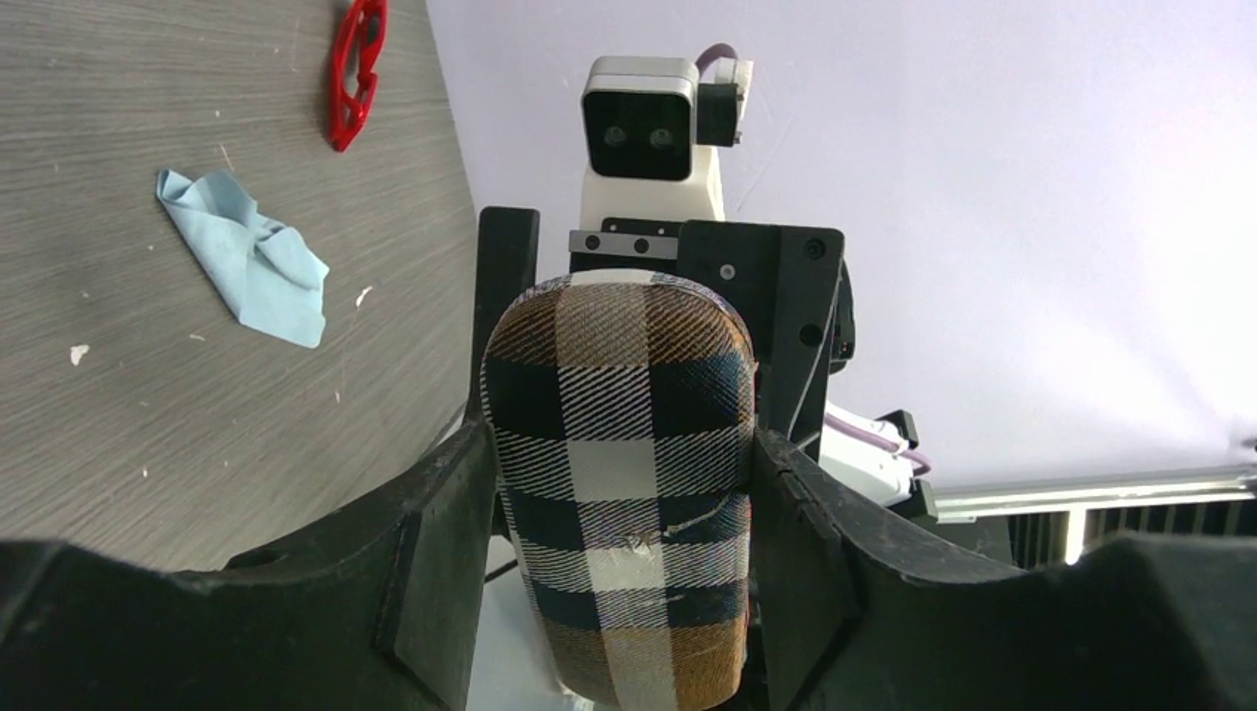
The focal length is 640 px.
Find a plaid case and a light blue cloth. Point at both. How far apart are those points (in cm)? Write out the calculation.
Plaid case: pixel (617, 369), depth ≈ 12.8 cm
Light blue cloth: pixel (260, 262), depth ≈ 38.8 cm
Offset across the image ≈ 23.0 cm
Depth offset = 38.8 − 12.8 = 26.0 cm
Total distance = √(offset across the image² + depth offset²) = √(23.0² + 26.0²) = 34.7 cm
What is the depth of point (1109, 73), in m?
0.668
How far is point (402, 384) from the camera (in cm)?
55.0
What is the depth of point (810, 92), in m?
0.699
